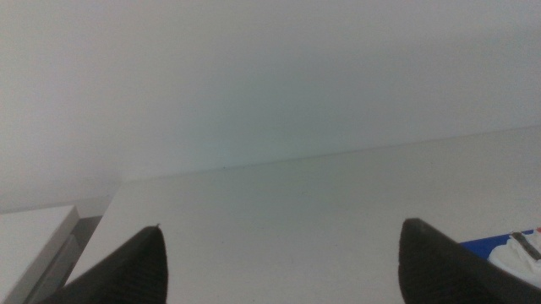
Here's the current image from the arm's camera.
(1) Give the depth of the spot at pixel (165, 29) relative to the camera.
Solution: The spot at pixel (165, 29) sits about 56.3 cm away.
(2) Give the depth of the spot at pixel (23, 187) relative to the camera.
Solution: The spot at pixel (23, 187) sits about 64.9 cm away.
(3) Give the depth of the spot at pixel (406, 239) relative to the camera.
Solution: The spot at pixel (406, 239) sits about 11.2 cm away.
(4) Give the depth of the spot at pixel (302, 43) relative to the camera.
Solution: The spot at pixel (302, 43) sits about 58.8 cm away.
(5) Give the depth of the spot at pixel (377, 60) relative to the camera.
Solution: The spot at pixel (377, 60) sits about 61.1 cm away.
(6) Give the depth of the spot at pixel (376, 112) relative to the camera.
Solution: The spot at pixel (376, 112) sits about 64.8 cm away.
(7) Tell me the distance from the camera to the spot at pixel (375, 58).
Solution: The spot at pixel (375, 58) sits about 60.9 cm away.
